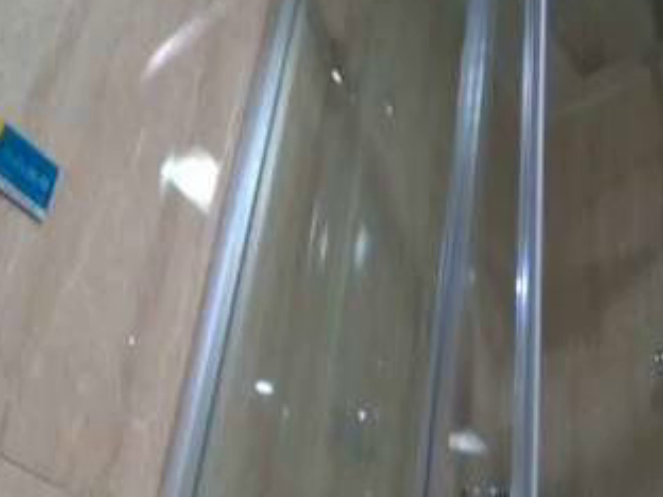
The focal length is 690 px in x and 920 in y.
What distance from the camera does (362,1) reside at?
1.10 m

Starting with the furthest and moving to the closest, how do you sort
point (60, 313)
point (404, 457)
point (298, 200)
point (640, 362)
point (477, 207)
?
point (640, 362)
point (298, 200)
point (60, 313)
point (477, 207)
point (404, 457)

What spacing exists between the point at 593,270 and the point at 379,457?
111.4 cm

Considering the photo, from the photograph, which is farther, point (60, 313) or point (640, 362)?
point (640, 362)

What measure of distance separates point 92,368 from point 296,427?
0.25 m

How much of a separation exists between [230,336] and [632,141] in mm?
1179

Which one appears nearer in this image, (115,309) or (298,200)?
(115,309)

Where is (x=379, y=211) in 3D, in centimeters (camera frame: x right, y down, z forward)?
(5.7, -3.2, 84.0)

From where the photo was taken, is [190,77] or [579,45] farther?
[579,45]

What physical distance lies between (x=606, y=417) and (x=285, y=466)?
0.95 m

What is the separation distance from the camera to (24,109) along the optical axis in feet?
2.65

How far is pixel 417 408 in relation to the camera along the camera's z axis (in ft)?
2.10

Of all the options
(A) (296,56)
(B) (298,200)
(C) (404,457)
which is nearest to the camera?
(C) (404,457)

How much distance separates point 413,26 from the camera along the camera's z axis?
973 millimetres

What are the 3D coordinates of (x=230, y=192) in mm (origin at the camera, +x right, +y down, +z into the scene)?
(-147, -59, 1014)

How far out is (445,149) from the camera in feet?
2.54

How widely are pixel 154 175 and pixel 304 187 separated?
20.8 cm

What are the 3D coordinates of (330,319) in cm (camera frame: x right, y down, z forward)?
(-0.2, 6.3, 80.8)

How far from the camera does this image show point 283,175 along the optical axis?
103.5 centimetres

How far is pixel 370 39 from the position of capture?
1.03 meters

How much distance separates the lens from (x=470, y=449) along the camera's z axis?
0.59m

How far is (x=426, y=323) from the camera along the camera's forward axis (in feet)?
2.24

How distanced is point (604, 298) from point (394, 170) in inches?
35.48
